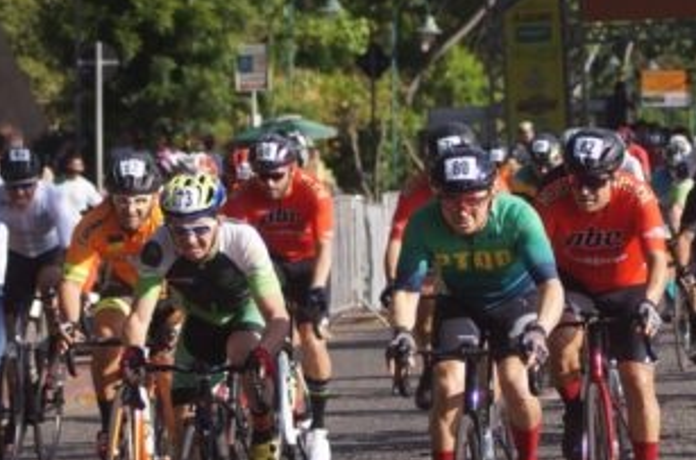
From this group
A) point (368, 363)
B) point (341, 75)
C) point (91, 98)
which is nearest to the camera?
point (368, 363)

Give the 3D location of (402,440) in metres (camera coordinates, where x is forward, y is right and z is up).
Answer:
(18.90, 0.34, -1.30)

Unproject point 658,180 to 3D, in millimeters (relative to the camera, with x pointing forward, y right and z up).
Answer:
(24777, 2503, 402)

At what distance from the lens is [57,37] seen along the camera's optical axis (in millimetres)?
61813

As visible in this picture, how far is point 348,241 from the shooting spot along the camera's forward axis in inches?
1333

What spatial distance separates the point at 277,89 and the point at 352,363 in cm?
3678

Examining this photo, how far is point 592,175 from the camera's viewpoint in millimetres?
13900

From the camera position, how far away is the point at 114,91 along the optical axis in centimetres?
5633

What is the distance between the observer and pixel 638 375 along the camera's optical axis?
530 inches

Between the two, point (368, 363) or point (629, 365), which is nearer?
point (629, 365)

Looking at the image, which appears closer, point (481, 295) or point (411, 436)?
point (481, 295)

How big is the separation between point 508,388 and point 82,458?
6.60 meters

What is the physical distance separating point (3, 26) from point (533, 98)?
15.9 meters

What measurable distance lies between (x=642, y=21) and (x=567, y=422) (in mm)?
37800

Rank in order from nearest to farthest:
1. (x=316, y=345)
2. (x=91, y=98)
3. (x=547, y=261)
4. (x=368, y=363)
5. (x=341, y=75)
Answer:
(x=547, y=261), (x=316, y=345), (x=368, y=363), (x=91, y=98), (x=341, y=75)

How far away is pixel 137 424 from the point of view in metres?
13.6

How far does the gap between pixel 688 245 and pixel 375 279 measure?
1613 centimetres

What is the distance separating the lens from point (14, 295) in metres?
19.0

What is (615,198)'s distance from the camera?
46.1 ft

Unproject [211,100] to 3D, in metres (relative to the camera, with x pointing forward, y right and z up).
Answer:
(56.13, -2.50, 2.38)

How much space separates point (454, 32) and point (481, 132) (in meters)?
23.0

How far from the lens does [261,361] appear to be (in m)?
12.0

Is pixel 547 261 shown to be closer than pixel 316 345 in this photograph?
Yes
